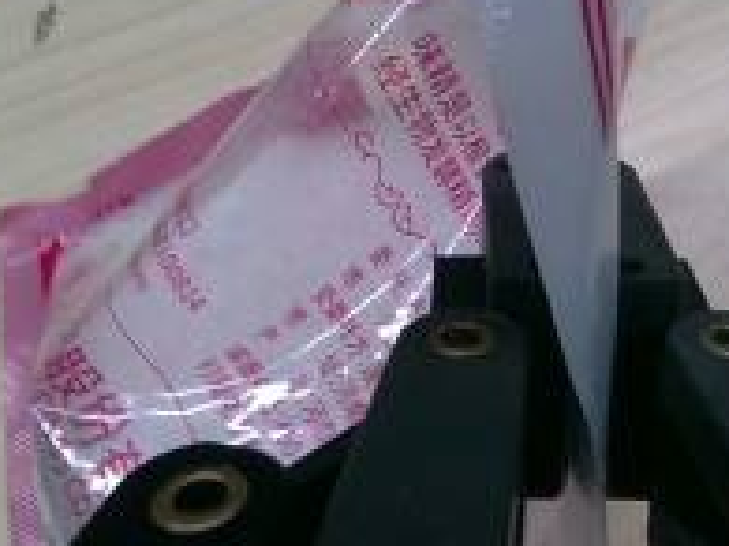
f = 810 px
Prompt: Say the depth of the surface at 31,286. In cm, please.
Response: 20.7

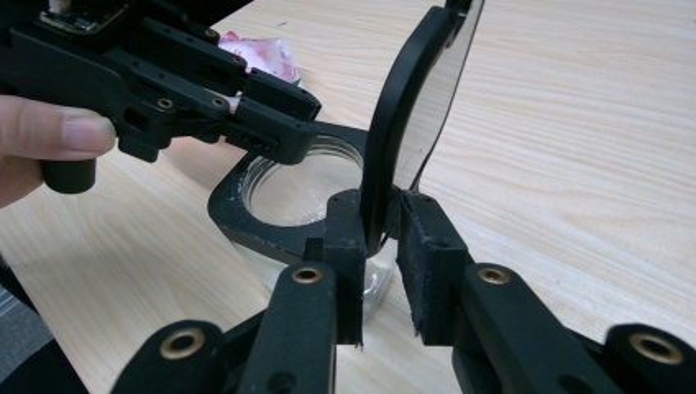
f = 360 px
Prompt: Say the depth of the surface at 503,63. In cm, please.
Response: 33.2

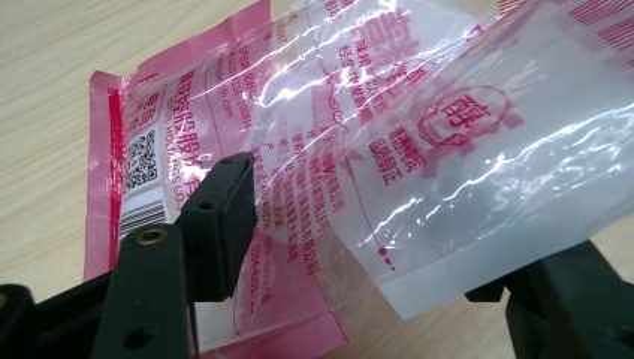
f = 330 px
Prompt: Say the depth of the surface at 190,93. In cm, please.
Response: 14.1

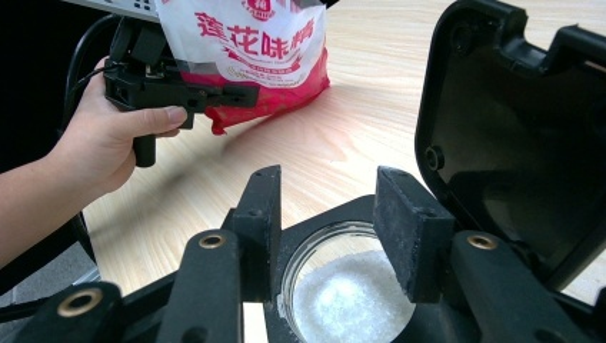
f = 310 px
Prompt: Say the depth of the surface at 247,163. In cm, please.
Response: 33.7

